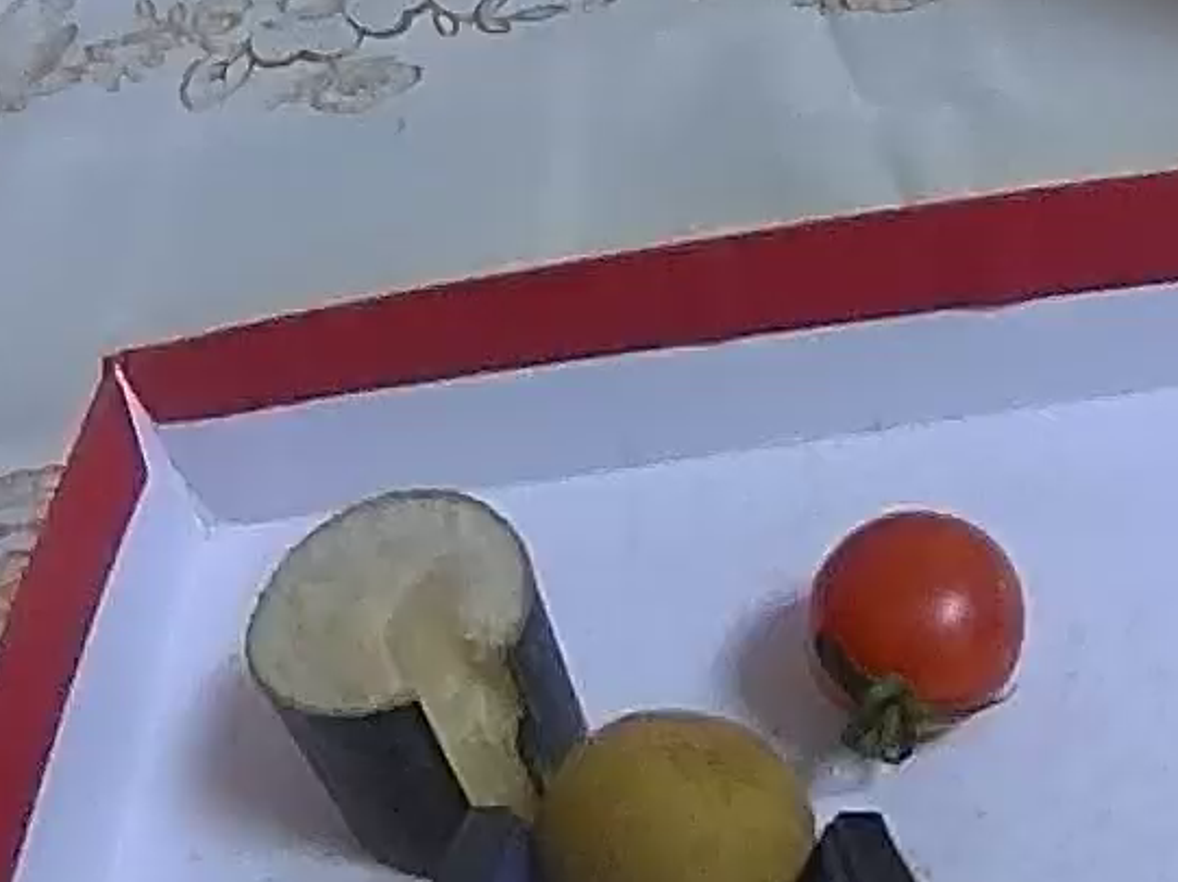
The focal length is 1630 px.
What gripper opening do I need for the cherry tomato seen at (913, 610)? Edge to edge, the cherry tomato seen at (913, 610) spans 2.5 centimeters.
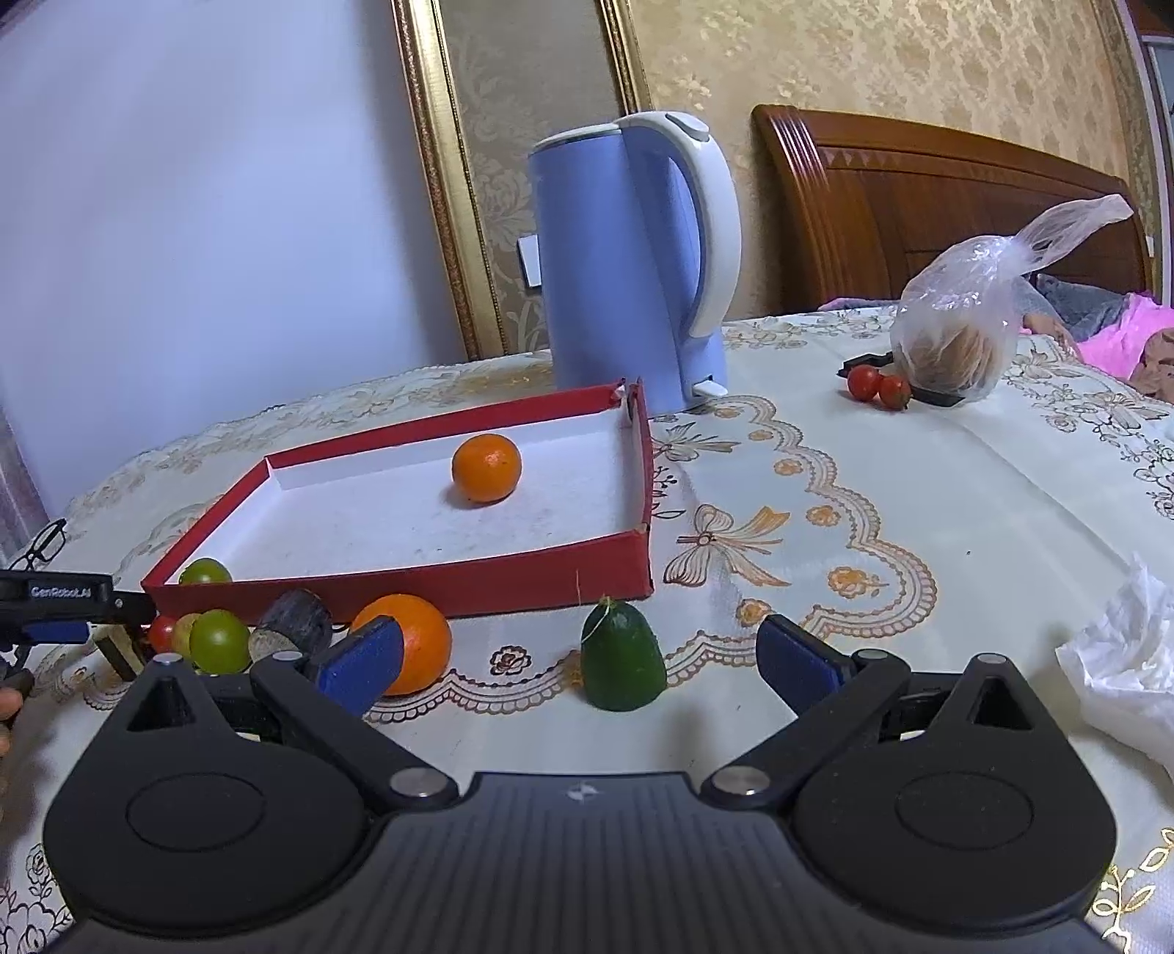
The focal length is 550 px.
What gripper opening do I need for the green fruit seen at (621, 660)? Edge to edge, the green fruit seen at (621, 660) spans 2.8 centimeters.
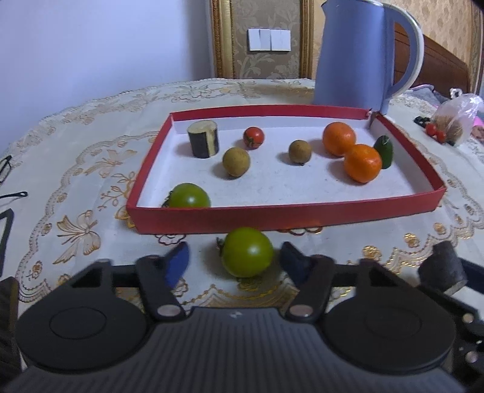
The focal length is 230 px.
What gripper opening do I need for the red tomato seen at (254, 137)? Edge to edge, the red tomato seen at (254, 137) spans 2.5 centimeters.
